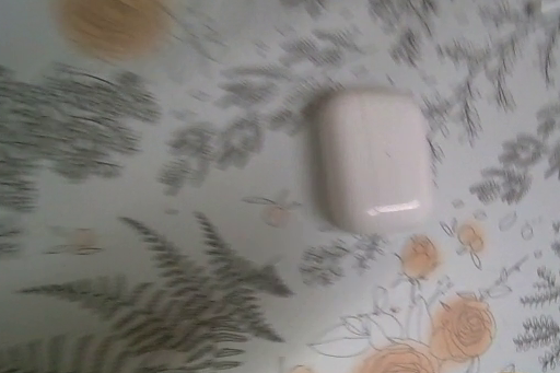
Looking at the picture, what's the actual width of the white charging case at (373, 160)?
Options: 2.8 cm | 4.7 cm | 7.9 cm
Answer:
4.7 cm
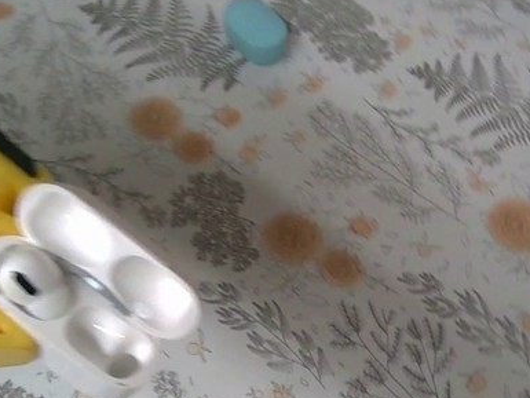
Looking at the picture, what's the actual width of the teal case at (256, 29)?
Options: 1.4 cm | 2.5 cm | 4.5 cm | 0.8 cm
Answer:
4.5 cm
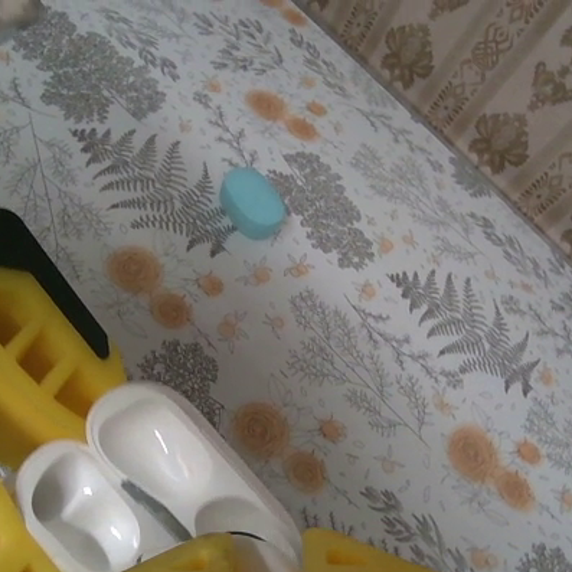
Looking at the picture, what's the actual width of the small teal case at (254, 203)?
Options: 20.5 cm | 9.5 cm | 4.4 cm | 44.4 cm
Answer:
4.4 cm
